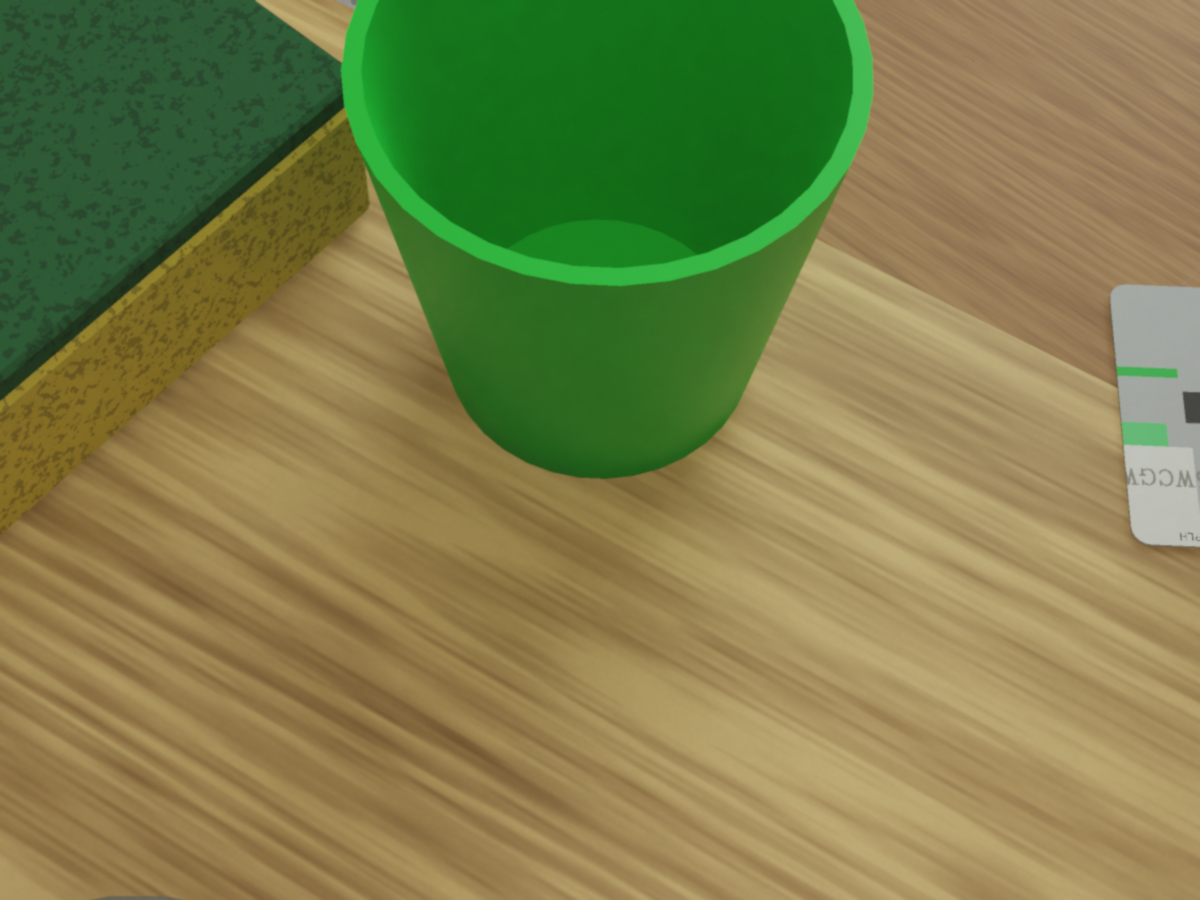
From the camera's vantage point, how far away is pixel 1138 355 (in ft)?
1.28

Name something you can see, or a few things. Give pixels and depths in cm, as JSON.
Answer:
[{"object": "cup", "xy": [607, 186], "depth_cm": 39.1}]

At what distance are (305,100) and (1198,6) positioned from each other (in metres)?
0.19

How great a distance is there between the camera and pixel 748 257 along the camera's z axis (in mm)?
305

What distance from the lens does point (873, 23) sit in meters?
0.43

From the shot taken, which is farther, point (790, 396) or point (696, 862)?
point (790, 396)

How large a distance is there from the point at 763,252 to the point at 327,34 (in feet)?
0.49

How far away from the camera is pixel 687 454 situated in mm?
378

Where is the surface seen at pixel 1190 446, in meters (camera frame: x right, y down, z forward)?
(0.105, -0.001, 0.380)

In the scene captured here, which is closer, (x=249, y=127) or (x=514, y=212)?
(x=249, y=127)

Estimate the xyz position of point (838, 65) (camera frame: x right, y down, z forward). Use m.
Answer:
(0.037, -0.059, 0.328)

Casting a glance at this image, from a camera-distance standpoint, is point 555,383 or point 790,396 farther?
point 790,396

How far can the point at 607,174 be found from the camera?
15.31 inches

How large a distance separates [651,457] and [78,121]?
4.46 inches

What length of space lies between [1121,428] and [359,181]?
0.14 m

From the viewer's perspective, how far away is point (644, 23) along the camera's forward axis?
1.182 ft

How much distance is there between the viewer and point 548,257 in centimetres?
39.4

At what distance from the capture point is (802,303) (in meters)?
0.40
